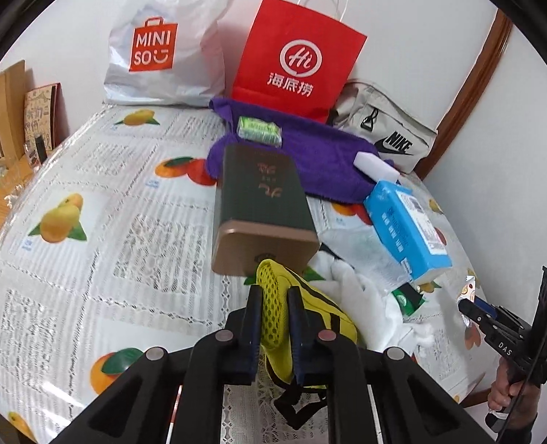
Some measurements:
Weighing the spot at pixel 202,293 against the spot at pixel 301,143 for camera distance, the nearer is the spot at pixel 202,293.
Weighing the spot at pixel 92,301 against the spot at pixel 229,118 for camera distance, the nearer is the spot at pixel 92,301.
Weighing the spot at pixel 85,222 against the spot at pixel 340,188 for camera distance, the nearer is the spot at pixel 85,222.
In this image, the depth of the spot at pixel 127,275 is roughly 15.5 cm.
